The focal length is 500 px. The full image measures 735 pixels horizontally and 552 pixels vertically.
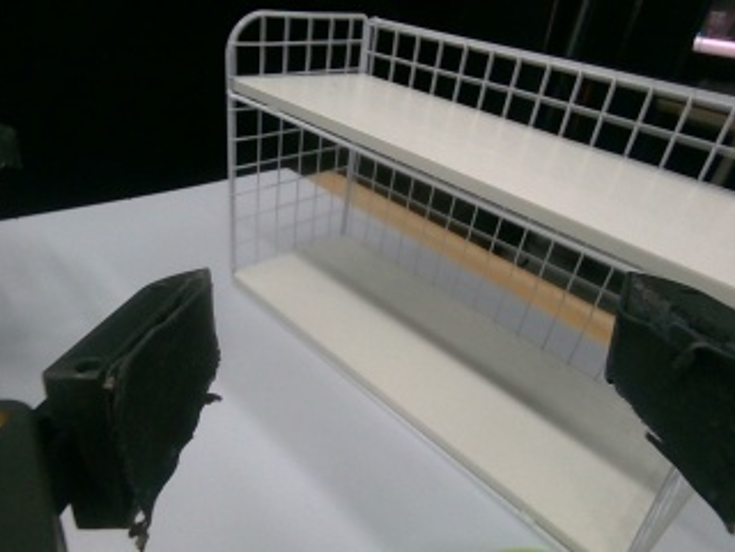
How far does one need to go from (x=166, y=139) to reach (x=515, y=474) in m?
0.814

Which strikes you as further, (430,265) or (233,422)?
(430,265)

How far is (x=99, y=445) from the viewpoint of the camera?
0.063 metres

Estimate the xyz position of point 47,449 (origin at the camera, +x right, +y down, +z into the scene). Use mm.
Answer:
(-39, 21, 60)

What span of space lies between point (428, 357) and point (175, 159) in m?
0.695

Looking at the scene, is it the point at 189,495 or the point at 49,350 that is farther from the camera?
the point at 49,350

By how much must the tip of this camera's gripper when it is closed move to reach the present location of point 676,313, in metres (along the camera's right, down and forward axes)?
(0.041, 0.000, -0.034)

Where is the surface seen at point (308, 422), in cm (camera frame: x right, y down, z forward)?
(-4.4, 10.9, 37.2)

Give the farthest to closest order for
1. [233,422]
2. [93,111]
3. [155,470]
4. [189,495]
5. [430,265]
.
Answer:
[93,111] → [430,265] → [233,422] → [189,495] → [155,470]

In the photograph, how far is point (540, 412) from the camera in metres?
0.392

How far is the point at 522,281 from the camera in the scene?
0.596m

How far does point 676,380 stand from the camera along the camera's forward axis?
0.077 meters

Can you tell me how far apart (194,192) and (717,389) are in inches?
26.82

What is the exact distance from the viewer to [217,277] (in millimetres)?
514

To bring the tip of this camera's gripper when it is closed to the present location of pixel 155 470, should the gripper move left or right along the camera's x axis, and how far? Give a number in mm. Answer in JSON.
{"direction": "left", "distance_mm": 38}

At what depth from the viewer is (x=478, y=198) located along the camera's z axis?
0.293m

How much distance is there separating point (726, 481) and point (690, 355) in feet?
0.057

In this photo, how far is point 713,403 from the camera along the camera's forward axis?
0.231 ft

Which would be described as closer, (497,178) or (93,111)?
(497,178)

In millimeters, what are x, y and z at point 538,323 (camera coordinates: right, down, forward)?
(175, 48, 513)

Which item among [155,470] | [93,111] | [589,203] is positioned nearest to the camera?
[155,470]

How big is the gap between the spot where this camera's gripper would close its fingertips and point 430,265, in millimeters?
479

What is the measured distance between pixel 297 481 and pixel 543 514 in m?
0.159

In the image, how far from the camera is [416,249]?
2.022 ft

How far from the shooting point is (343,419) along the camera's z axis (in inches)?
14.88

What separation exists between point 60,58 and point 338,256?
22.53 inches

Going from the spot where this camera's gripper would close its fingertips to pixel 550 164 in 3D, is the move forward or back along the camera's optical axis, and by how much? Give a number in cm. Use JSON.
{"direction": "forward", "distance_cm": 21.0}
